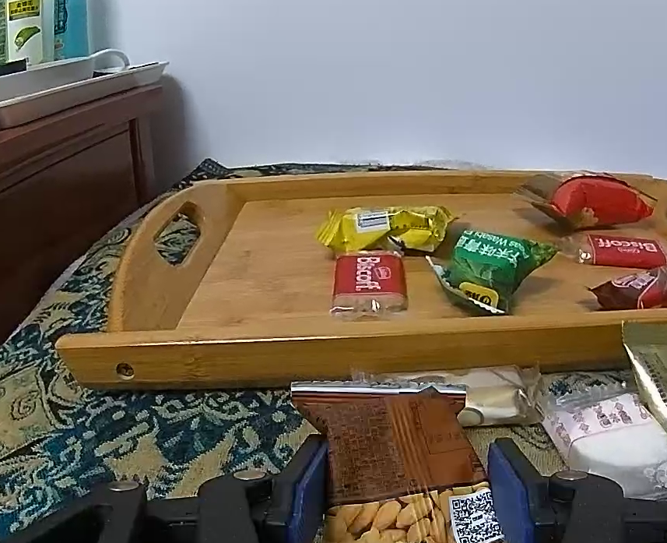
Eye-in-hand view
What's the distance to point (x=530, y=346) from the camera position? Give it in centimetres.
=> 21.8
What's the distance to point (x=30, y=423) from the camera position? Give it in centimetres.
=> 22.8
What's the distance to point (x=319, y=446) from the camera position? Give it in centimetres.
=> 14.2
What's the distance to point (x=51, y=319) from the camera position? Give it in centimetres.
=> 32.7
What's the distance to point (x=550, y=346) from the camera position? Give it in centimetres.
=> 21.7
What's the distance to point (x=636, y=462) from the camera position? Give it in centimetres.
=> 15.8
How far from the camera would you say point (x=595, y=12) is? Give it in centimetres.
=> 55.5
